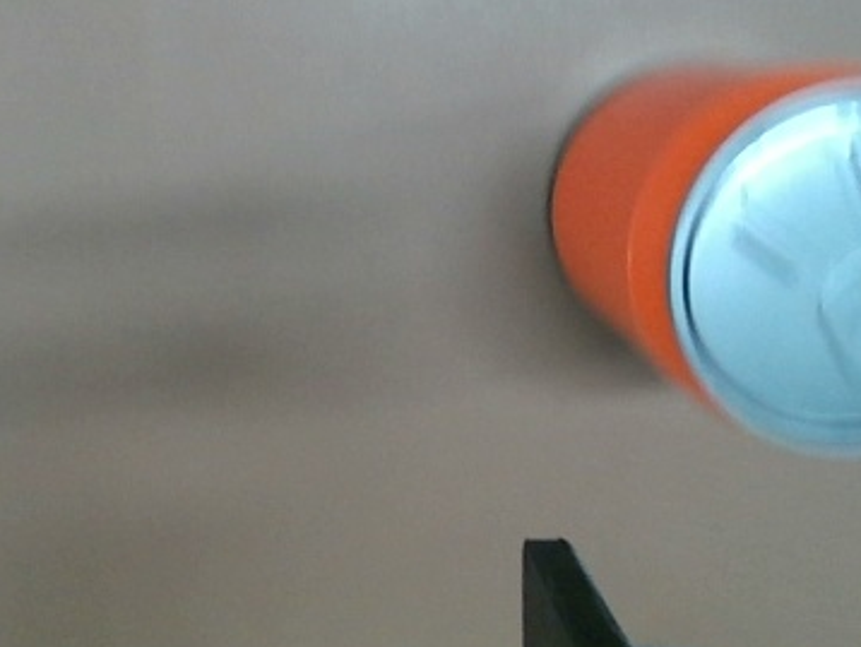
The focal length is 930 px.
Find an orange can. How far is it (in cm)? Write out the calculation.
Location: (811, 236)
Edge pixels: (799, 66), (799, 446)
Size in the image = 446 − 66 = 380 px
Actual size ≈ 17.5 cm
Distance = focal length × actual size / size in the image = 930 × 17.5 / 380 = 42.8 cm
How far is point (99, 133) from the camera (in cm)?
62.0
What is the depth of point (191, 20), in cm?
60.5
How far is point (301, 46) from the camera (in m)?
0.605
